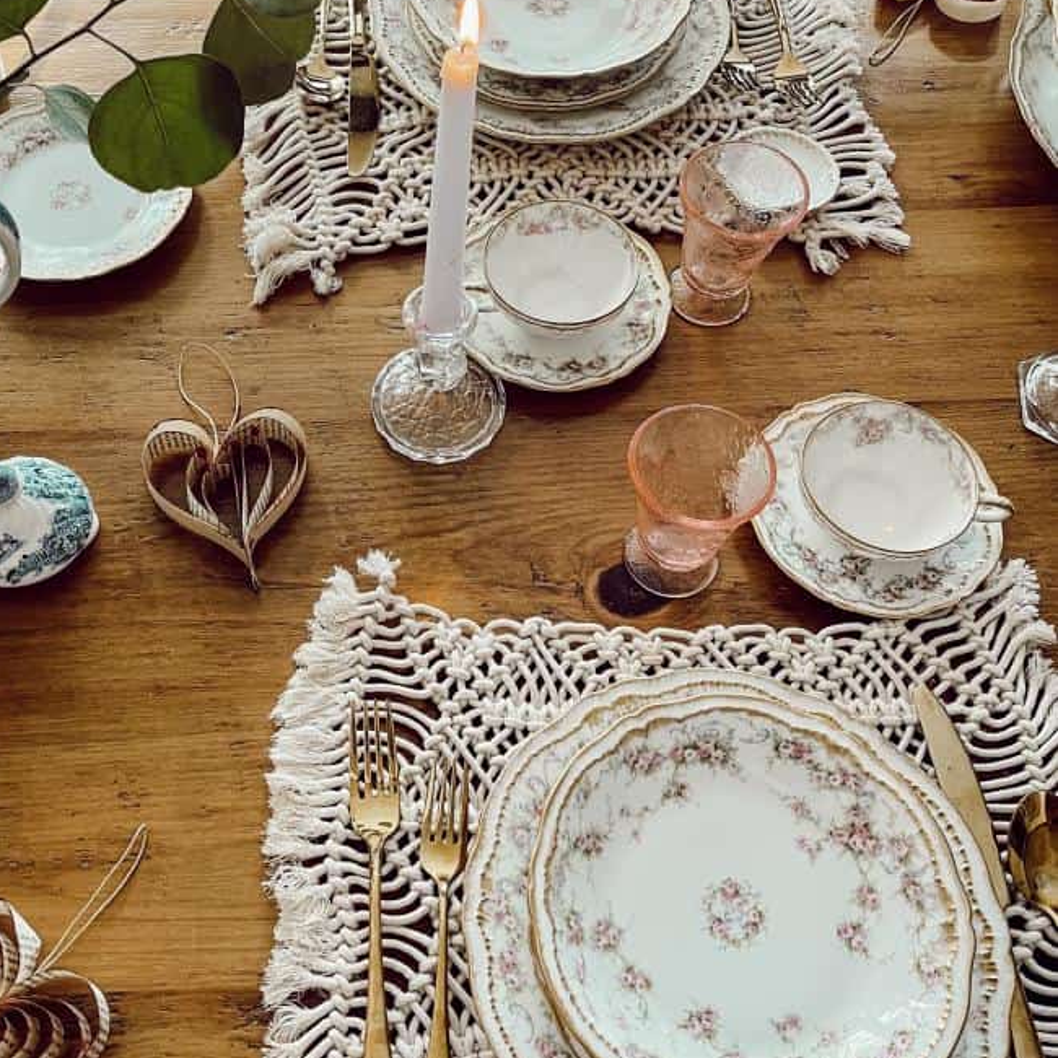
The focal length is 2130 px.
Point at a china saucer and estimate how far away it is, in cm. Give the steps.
Location: (852, 565)
Endpoints: (775, 490), (964, 598)
Apparent size = √((964 − 775)² + (598 − 490)²) = 218 px
True size ≈ 11.1 cm
Distance from the camera = focal length × true size ÷ apparent size = 2130 × 11.1 ÷ 218 = 108.5 cm
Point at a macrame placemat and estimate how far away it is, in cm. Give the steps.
Location: (609, 173)
Endpoints: (243, 205), (856, 49)
Apparent size = √((856 − 243)² + (205 − 49)²) = 633 px
True size ≈ 37.7 cm
Distance from the camera = focal length × true size ÷ apparent size = 2130 × 37.7 ÷ 633 = 126.9 cm
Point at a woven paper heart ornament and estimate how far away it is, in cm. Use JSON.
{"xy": [5, 1000], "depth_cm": 94.8}
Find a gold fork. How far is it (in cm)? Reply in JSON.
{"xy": [375, 834], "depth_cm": 99.8}
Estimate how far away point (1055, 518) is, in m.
1.114
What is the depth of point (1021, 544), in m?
1.103
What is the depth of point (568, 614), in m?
1.077
